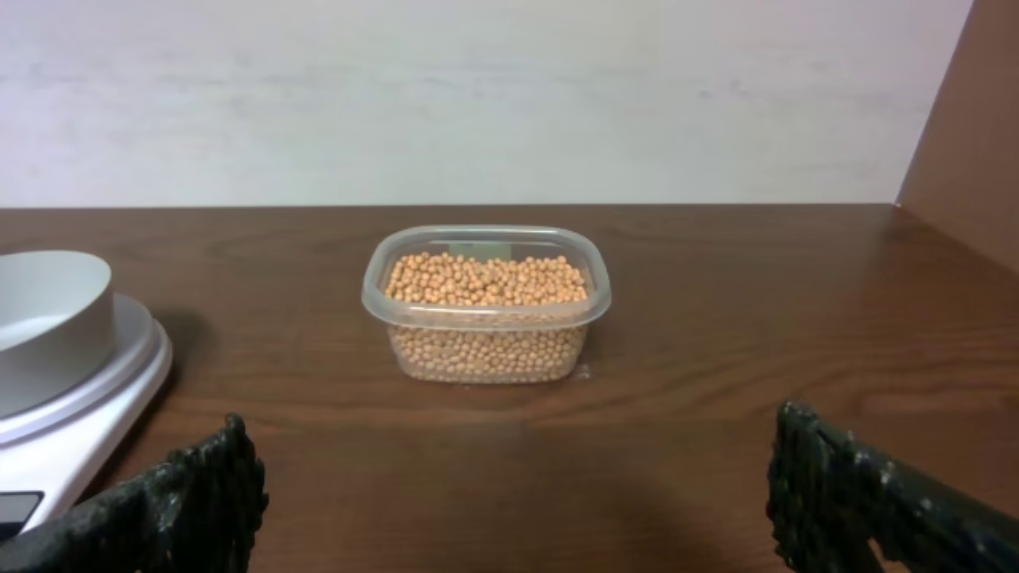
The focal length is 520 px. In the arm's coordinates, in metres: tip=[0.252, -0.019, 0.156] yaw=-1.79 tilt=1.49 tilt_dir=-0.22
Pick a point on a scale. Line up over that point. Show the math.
Scale: at (61, 436)
Where the gripper would land: below the image
Gap right in the image ≈ -0.240 m
Gap up in the image ≈ 0.136 m
Image right, in the arm's axes = (cos(yaw), sin(yaw)) = (cos(-1.79), sin(-1.79)) = (-0.217, -0.976)
Image up, in the arm's axes = (-sin(yaw), cos(yaw)) = (0.976, -0.217)
Move = gap right × image right + gap up × image up = -0.240 × (-0.217, -0.976) + 0.136 × (0.976, -0.217) = (0.185, 0.205) m
Goal = tip + move = (0.252, -0.019) + (0.185, 0.205) = (0.437, 0.186) m
Distance to move = √(0.185² + 0.205²) = 0.276 m
Lined up already (within 0.02 m)? 0.276 ≥ 0.02, so no
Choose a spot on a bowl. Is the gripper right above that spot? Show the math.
Bowl: at (54, 280)
Where the gripper would land: below the image
Gap right in the image ≈ -0.287 m
Gap up in the image ≈ 0.220 m
Image right, in the arm's axes = (cos(yaw), sin(yaw)) = (cos(-1.79), sin(-1.79)) = (-0.217, -0.976)
Image up, in the arm's axes = (-sin(yaw), cos(yaw)) = (0.976, -0.217)
Move = gap right × image right + gap up × image up = -0.287 × (-0.217, -0.976) + 0.220 × (0.976, -0.217) = (0.277, 0.232) m
Goal = tip + move = (0.252, -0.019) + (0.277, 0.232) = (0.529, 0.213) m
Distance to move = √(0.277² + 0.232²) = 0.361 m
Lined up (within 0.02 m)? 0.361 ≥ 0.02, so no
